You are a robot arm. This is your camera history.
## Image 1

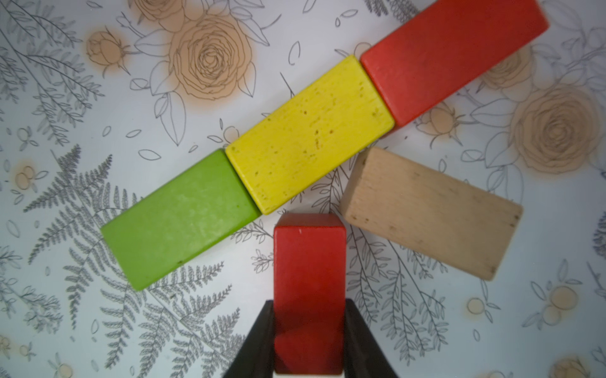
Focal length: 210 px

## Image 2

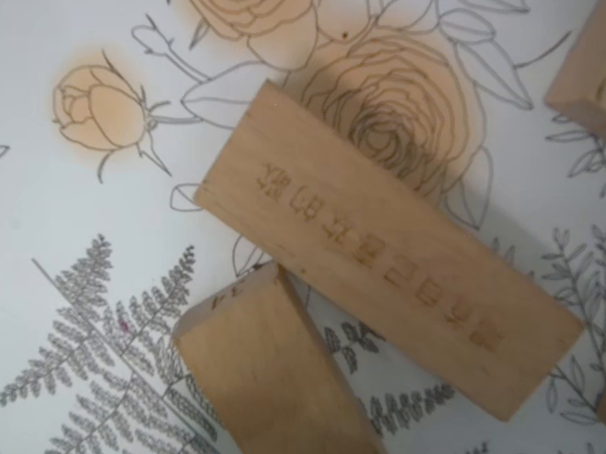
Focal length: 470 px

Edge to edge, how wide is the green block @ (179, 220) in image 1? ~3.0 centimetres.
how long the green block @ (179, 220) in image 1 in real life ~6.1 centimetres.
